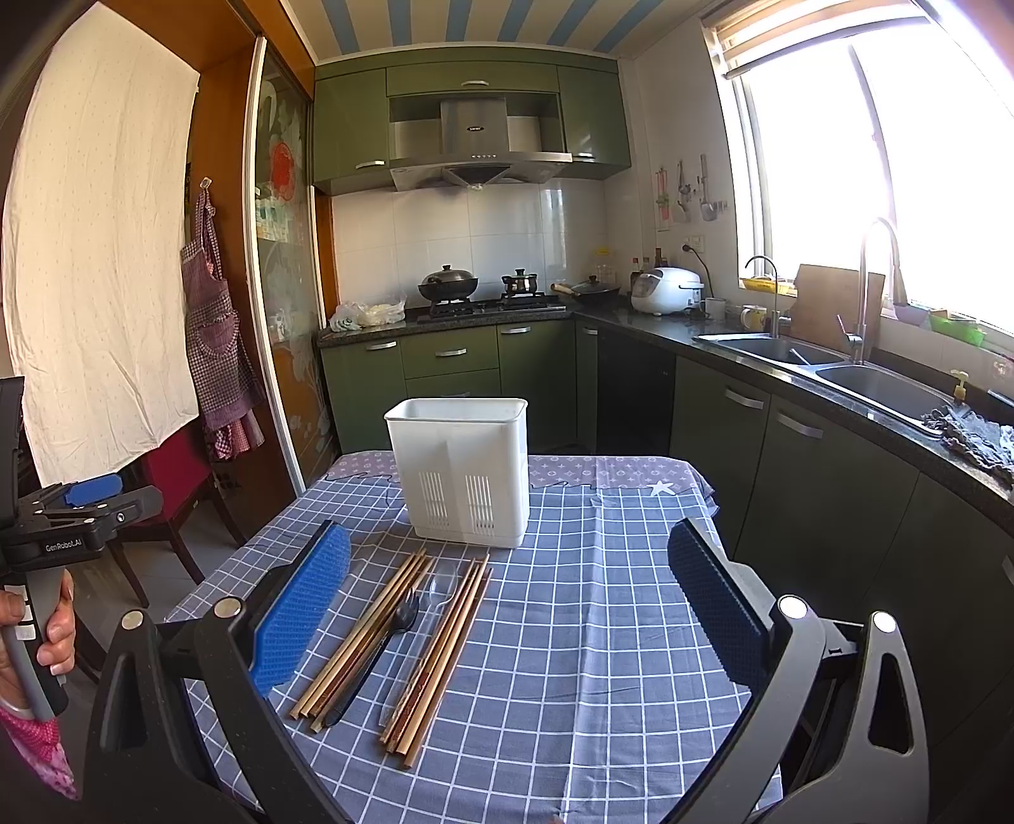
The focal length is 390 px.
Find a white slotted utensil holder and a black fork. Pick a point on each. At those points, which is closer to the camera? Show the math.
White slotted utensil holder: at (461, 473), depth ≈ 39.5 cm
Black fork: at (381, 647), depth ≈ 29.3 cm
Compare the depths: 29.3 < 39.5
Answer: black fork
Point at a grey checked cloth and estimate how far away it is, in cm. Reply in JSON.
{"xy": [603, 622], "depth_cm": 31.1}
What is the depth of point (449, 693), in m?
0.251
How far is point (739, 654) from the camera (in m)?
0.062
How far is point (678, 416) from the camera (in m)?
1.118
